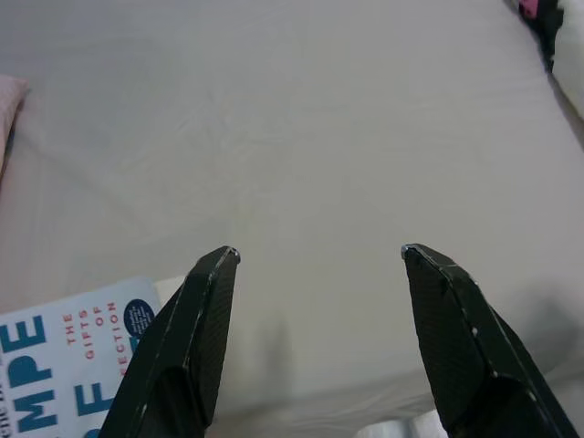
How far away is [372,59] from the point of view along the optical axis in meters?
0.495

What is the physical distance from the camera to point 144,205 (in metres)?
0.426

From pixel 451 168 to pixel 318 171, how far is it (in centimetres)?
14.0

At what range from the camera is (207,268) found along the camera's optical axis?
0.089 metres

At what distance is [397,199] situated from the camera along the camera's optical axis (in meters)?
0.384

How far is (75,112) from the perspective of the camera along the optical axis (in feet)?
1.732

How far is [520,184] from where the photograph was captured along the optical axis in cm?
37.7

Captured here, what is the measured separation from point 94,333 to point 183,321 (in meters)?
0.307

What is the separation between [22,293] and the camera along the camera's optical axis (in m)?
0.400

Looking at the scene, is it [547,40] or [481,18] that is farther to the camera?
[481,18]

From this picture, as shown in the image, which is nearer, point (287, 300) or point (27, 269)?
point (287, 300)

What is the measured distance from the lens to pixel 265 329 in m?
0.340

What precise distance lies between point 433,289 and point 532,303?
29.7 centimetres

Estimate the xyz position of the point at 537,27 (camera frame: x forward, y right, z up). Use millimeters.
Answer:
(474, 300, 239)

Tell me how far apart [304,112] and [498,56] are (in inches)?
9.91

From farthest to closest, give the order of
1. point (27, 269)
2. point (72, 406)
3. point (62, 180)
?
point (62, 180)
point (27, 269)
point (72, 406)

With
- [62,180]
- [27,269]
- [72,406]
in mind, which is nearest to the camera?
[72,406]

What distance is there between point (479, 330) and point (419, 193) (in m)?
0.329

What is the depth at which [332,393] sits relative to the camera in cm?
31.7

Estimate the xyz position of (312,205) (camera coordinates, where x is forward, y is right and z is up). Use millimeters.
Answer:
(392, 15, 13)

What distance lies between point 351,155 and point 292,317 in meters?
0.188

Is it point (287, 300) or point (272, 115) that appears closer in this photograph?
point (287, 300)

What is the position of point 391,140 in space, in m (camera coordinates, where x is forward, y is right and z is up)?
(0.422, 0.104, 0.088)
